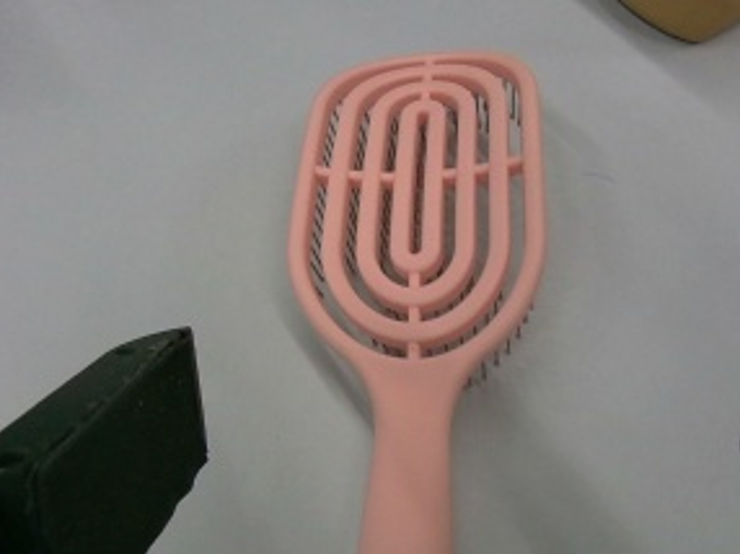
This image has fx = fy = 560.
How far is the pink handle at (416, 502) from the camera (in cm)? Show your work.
Physical span ≈ 2.1 cm
Edge pixels: (365, 501), (451, 503)
Span in the image = √((451 − 365)² + (503 − 501)²) = 86 px
Distance = focal length × physical span ÷ span in the image = 560 × 2.1 ÷ 86 = 13.7 cm
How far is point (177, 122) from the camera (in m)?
0.220
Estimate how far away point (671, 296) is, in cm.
18.3
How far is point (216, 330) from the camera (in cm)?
18.3
